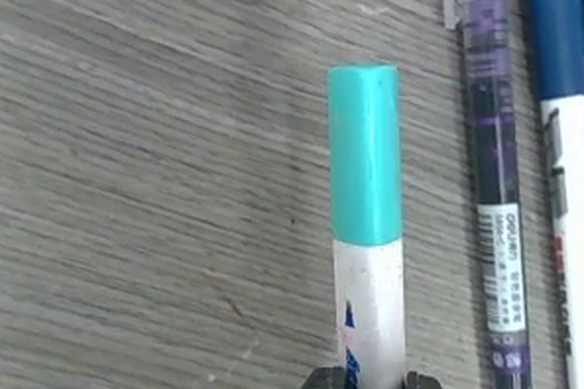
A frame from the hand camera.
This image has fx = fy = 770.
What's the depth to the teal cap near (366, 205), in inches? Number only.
5
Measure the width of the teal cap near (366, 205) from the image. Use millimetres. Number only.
12
